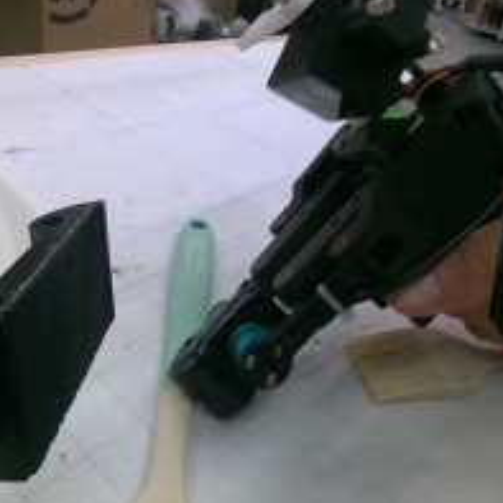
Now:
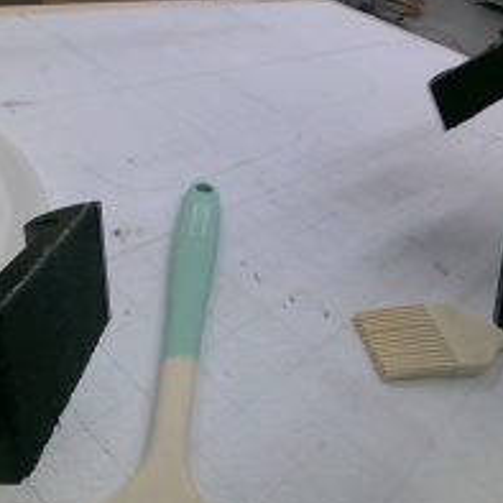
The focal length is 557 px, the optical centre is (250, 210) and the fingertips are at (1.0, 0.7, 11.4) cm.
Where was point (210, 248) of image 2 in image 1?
[205, 282]
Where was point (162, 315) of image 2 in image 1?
[159, 347]
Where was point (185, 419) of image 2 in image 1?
[183, 446]
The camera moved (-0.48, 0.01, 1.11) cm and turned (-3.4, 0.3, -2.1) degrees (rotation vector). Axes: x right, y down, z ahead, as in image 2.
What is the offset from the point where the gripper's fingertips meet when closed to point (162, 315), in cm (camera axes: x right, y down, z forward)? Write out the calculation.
Match in image 1: (159, 347)
Lens distortion: small
With the camera's turn undone = (159, 347) rotated by (3.4, -0.3, 2.1) degrees = (153, 309)
Parallax in x = 153 - 162 = -9 px, too small to triangulate
Estimated depth: about 19.5 cm
Right of the camera = (x - centre x) * depth / focal length = (162 - 250) * 19.5 / 557 = -3.1 cm
Down from the camera = (y - centre y) * depth / focal length = (315 - 210) * 19.5 / 557 = 3.7 cm
Offset = (right, down, depth) - fingertips = (-3.1, 3.7, 19.5) - (1.0, 0.7, 11.4) = (-4.1, 3.0, 8.1) cm
Between the fingers? no
